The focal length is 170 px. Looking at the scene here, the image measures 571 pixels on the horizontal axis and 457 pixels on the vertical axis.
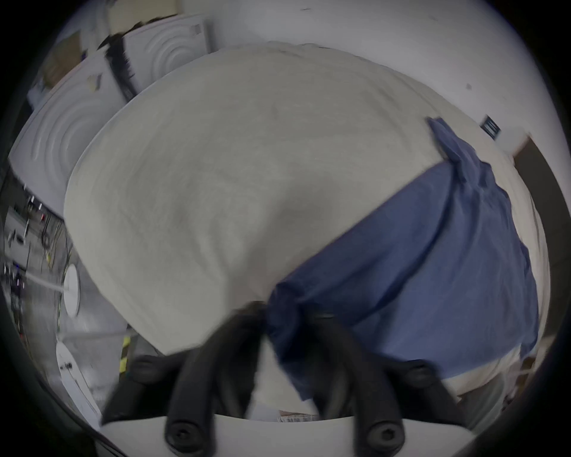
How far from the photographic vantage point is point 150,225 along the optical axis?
133 millimetres

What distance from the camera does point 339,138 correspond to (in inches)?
6.80

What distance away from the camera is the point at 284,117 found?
0.615 ft

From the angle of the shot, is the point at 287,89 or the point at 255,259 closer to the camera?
the point at 255,259

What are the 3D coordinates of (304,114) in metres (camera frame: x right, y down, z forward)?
(0.024, -0.151, 0.190)

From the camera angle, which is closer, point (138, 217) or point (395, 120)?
point (138, 217)

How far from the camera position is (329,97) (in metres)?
0.21

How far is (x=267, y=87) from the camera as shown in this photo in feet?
0.74

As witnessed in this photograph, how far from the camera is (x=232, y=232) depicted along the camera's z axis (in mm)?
131

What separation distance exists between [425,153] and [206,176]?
0.937ft

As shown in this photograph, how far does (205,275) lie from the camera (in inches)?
4.66

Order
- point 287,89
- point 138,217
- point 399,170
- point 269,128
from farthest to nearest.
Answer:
point 287,89 → point 269,128 → point 399,170 → point 138,217

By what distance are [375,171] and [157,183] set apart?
0.24 meters

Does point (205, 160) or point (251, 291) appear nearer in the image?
point (251, 291)

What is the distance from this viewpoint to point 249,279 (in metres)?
0.12

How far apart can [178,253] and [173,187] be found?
74mm

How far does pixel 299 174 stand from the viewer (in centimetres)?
15.2

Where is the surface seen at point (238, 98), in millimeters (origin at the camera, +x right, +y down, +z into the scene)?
(-75, -212, 213)

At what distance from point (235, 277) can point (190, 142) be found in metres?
0.18

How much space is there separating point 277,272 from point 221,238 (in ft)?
0.17

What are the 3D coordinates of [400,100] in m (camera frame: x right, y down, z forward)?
(0.256, -0.287, 0.245)

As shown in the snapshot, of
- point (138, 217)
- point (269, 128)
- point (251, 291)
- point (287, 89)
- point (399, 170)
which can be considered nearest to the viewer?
point (251, 291)

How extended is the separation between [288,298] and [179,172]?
16.8 centimetres
